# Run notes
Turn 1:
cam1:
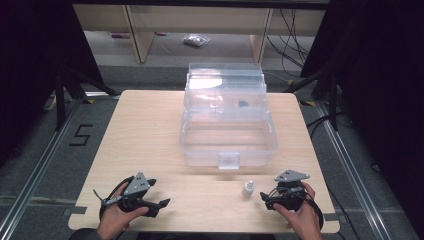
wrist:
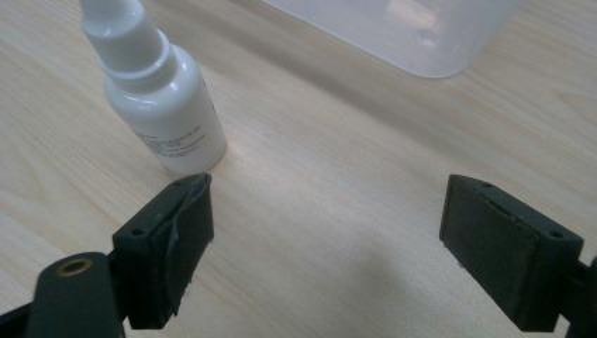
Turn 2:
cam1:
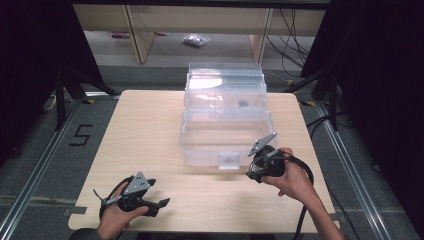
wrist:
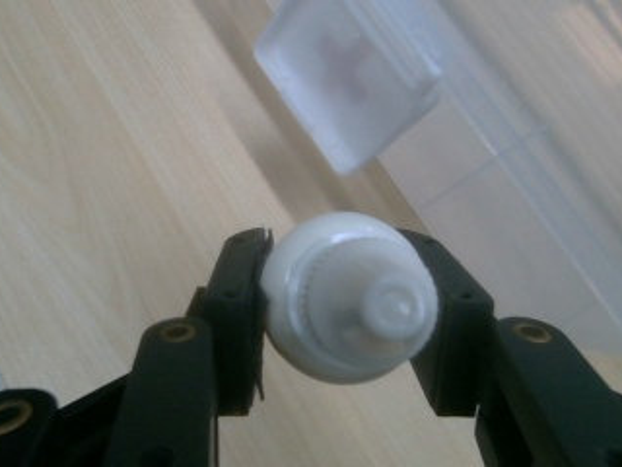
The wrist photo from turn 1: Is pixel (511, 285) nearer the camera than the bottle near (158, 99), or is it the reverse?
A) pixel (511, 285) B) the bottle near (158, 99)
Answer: A
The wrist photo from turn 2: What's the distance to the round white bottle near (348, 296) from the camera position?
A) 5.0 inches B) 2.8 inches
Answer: B
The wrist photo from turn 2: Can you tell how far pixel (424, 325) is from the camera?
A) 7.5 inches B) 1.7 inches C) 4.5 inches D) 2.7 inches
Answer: D
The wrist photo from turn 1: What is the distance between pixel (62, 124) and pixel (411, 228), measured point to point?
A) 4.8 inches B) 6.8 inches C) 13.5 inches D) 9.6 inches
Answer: B
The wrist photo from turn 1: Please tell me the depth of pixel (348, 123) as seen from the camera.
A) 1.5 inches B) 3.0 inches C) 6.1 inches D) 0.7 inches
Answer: C
